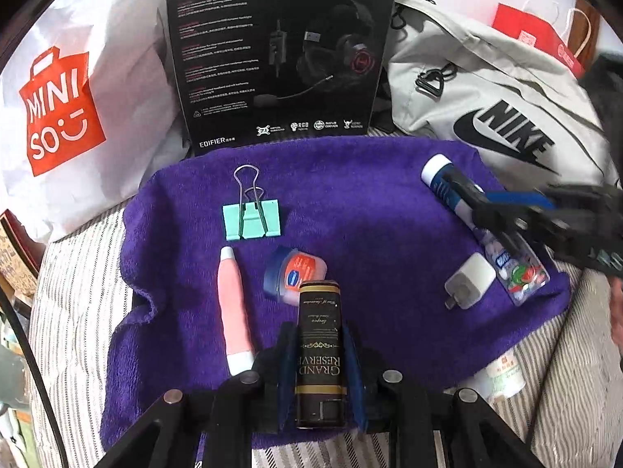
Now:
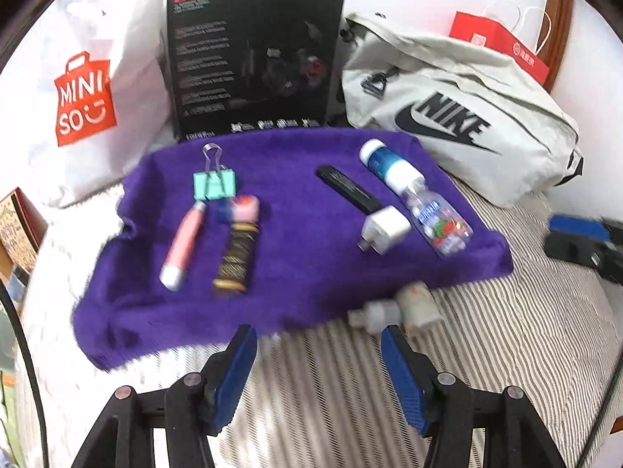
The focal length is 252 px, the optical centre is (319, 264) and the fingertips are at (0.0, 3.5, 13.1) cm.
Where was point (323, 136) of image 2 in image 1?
[377, 147]
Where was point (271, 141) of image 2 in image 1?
[315, 154]
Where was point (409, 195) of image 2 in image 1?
[486, 231]
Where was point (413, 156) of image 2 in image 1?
[477, 174]
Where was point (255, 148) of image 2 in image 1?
[296, 164]
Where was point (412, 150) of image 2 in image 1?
[475, 166]
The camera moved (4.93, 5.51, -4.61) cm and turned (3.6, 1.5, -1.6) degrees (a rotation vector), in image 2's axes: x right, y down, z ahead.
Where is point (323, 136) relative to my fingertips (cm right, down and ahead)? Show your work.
Match in image 1: (377, 147)
Lens distortion: too large to triangulate
Depth by eye ~ 27.1 cm
Right of the camera ~ 0.5 cm
Down from the camera ~ -15.2 cm
Offset = (right, down, depth) - fingertips = (0.5, -15.2, 27.1) - (0.0, 3.5, 13.1) = (0.5, -18.7, 14.0) cm
Between the fingers? no
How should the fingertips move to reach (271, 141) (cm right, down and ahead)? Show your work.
Match in image 1: (315, 154)
Lens distortion: too large to triangulate
Depth by eye ~ 26.0 cm
Right of the camera ~ -5.5 cm
Down from the camera ~ -14.1 cm
Offset = (right, down, depth) - fingertips = (-5.5, -14.1, 26.0) - (0.0, 3.5, 13.1) = (-5.5, -17.6, 12.9) cm
Between the fingers? no
